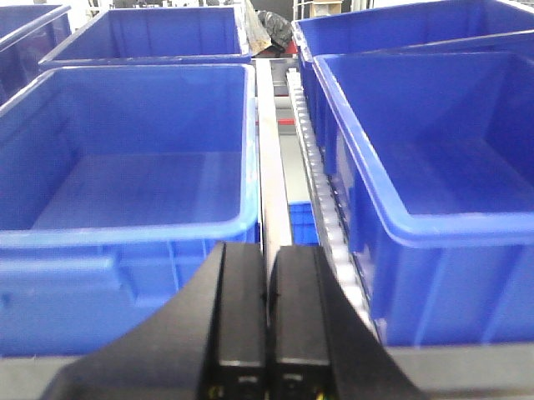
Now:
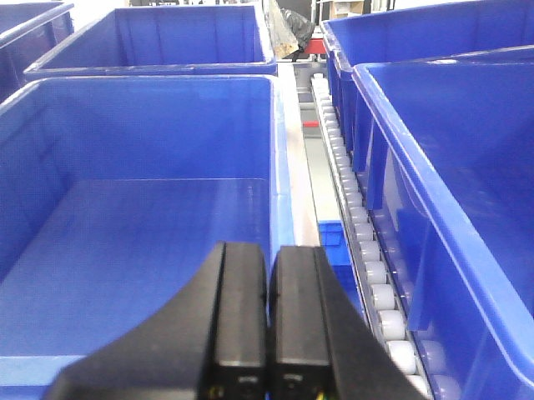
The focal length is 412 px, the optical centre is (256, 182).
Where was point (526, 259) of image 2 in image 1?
[448, 208]
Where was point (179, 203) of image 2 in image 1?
[171, 172]
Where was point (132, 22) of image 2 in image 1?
[124, 21]
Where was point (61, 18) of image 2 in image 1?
[60, 19]
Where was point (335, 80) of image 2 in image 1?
[302, 71]
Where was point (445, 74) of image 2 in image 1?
[388, 64]
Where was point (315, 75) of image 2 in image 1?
[290, 69]
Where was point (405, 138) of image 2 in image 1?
[345, 109]
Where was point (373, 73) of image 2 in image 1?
[328, 62]
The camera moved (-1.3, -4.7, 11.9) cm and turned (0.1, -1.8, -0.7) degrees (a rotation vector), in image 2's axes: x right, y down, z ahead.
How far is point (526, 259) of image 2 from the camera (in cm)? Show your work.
Match in image 1: (448, 208)
Lens distortion: small
Corrected for the turn = (448, 208) rotated by (-0.1, 1.8, 0.7) degrees = (464, 212)
Disparity in x = 464 − 526 = -62 px
Pixels from centre = 464 − 256 = 208 px
Depth = (focal length × move right − pixels from centre × move ahead) / disparity = (412 × (-1.3) − 208 × 11.9) / (-62) = (-535.6 − 2475.2) / (-62) = -3010.8 / (-62) = 48.6 cm
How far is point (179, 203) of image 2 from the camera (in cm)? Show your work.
Match in image 1: (171, 172)
Lens distortion: small
Corrected for the turn = (171, 172) rotated by (-0.1, 1.8, 0.7) degrees = (185, 172)
Disparity in y = 172 − 203 = -31 px
Pixels from centre = 172 − 182 = -10 px
Depth = (focal length × move down − pixels from centre × move ahead) / disparity = (412 × (-4.7) − (-10) × 11.9) / (-31) = (-1936.4 − (-119)) / (-31) = -1817.4 / (-31) = 58.6 cm
